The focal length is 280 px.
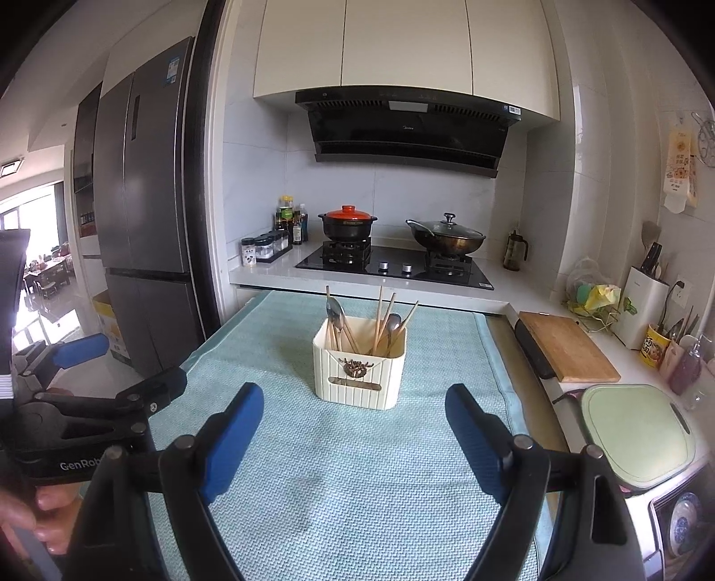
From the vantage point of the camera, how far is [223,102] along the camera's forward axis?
0.686 m

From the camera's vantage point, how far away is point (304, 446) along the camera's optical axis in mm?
419

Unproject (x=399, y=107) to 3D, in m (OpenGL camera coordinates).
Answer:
(0.190, 0.835, -0.897)

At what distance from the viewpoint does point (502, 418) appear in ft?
1.530

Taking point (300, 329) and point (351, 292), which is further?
point (351, 292)

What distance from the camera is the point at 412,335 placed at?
0.750 metres

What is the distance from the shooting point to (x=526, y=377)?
1.885 feet

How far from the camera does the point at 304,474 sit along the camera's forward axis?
1.207 feet

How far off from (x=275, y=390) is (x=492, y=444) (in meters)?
0.520

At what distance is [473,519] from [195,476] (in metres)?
0.407

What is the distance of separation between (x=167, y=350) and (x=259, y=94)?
133.2 centimetres

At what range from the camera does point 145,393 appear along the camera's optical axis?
106 mm

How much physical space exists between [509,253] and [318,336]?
1.142 meters

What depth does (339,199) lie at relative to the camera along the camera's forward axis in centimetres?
136.7

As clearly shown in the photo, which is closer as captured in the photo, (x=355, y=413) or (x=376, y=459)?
(x=376, y=459)

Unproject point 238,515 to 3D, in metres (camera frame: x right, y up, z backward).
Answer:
(-0.163, -0.294, -0.285)

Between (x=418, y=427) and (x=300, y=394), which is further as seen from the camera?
(x=300, y=394)

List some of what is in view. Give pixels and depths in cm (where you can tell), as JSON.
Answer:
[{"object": "wooden cutting board", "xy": [567, 343], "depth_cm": 55.8}, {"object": "green-lidded appliance", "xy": [639, 428]}]
